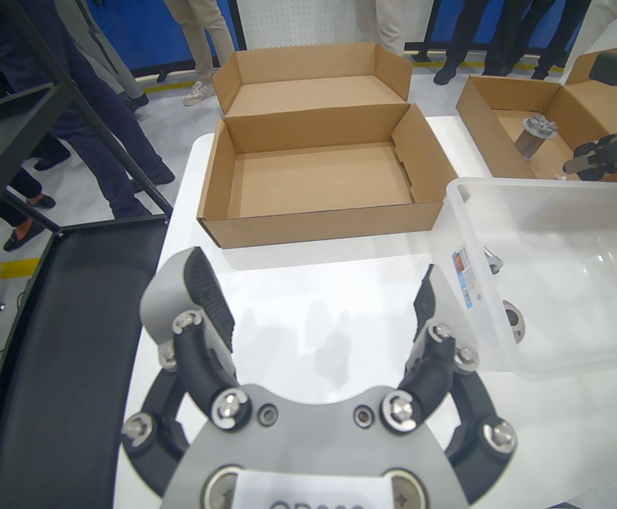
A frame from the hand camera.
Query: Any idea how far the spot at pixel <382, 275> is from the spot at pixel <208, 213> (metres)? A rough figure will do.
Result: Around 0.23 metres.
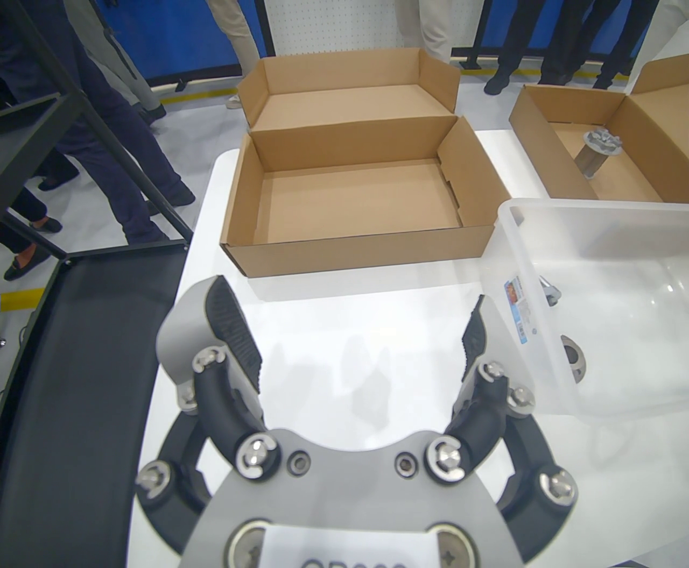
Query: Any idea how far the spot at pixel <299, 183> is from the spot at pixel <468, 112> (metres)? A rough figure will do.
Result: Around 1.62 metres.
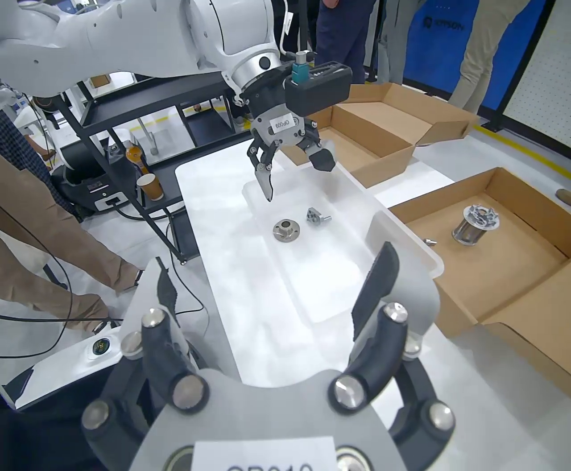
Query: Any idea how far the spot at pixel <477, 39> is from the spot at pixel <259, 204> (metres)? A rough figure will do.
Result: Around 1.78 metres.
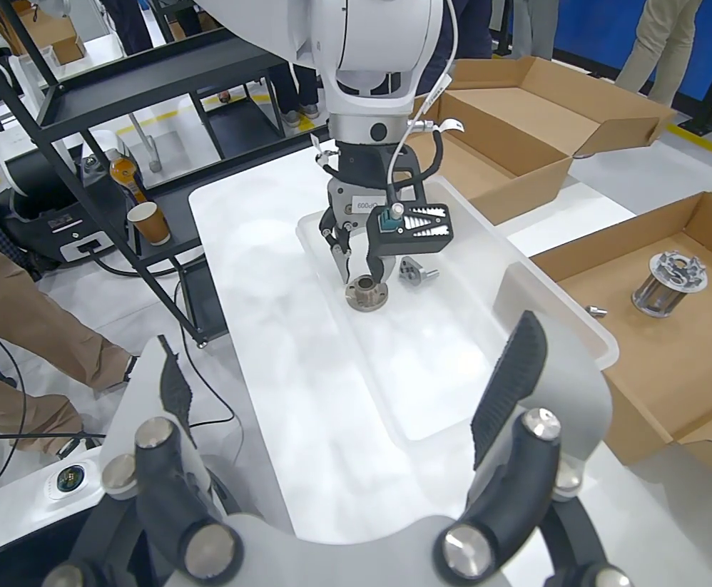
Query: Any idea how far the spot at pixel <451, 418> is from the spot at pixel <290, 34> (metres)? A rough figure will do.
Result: Around 0.38 metres.
